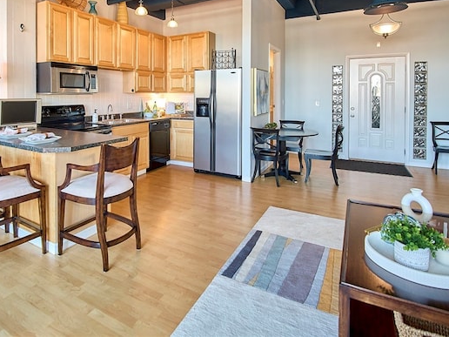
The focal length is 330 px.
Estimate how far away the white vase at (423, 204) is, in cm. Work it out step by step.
Edges: (419, 188), (419, 223)
True size ≈ 17.6 cm
Size in pixels = 223 − 188 = 35 px
Depth = focal length × true size ÷ size in pixels = 330 × 17.6 ÷ 35 = 165.9 cm
